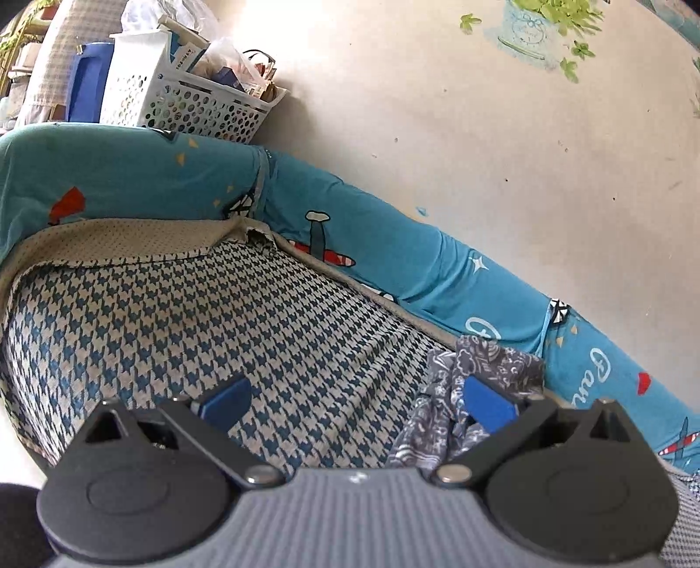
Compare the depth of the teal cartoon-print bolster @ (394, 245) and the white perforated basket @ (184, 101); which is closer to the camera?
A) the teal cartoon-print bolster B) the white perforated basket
B
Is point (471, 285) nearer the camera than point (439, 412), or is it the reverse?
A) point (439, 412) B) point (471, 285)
A
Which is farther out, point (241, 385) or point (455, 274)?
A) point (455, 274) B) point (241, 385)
A
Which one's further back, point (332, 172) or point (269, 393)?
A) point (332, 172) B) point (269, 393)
A
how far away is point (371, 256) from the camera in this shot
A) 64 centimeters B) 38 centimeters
A
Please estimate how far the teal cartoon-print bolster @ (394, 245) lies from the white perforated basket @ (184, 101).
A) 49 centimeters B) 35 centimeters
A
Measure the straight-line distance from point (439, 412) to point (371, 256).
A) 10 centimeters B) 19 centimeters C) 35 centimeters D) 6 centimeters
C
